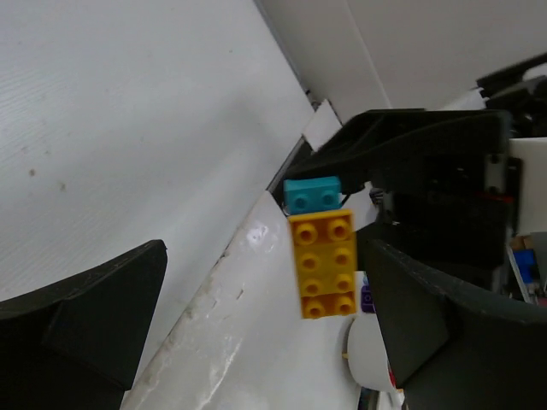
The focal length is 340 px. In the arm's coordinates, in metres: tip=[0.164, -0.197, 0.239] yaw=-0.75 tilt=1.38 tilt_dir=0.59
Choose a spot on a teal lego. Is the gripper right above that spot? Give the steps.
Teal lego: at (318, 194)
Going straight down, the gripper lands at: (65, 294)
Offset right in the picture ≈ 0.045 m
Offset up in the picture ≈ 0.041 m
Picture right, in the arm's axes = (cos(yaw), sin(yaw)) = (cos(-0.75), sin(-0.75)) = (0.732, -0.682)
Picture up, in the arm's axes = (-sin(yaw), cos(yaw)) = (0.682, 0.732)
Move = offset right * picture right + offset up * picture up = 0.045 * (0.732, -0.682) + 0.041 * (0.682, 0.732) = (0.061, -0.001) m
Goal = tip + move = (0.164, -0.197) + (0.061, -0.001) = (0.225, -0.198) m
Distance to move = sqrt(0.061^2 + (-0.001)^2) = 0.061 m
Lined up (within 0.02 m)? 0.061 >= 0.02, so no
